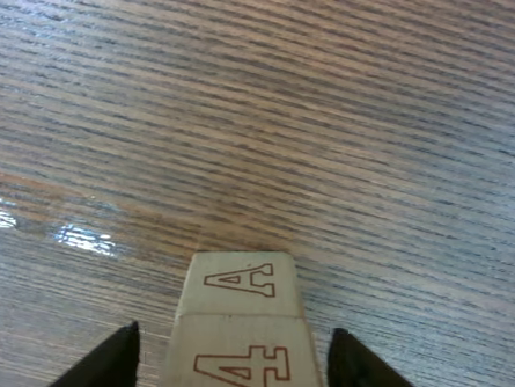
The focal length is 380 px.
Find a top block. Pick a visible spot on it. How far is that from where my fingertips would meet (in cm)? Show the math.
Where the fingertips would meet: at (232, 346), depth ≈ 9.5 cm
Top block: at (241, 283), depth ≈ 9.6 cm
Forward = object depth − fingertip depth = 9.6 − 9.5 = 0.1 cm
Right of the fingertips ≈ 0.2 cm
Down from the fingertips ≈ -1.6 cm
Total distance = √(forward² + right² + down²) = √(0.1² + 0.2² + (-1.6)²) = 1.6 cm
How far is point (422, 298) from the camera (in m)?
0.115
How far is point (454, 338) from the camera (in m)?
0.121
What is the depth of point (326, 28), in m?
0.089
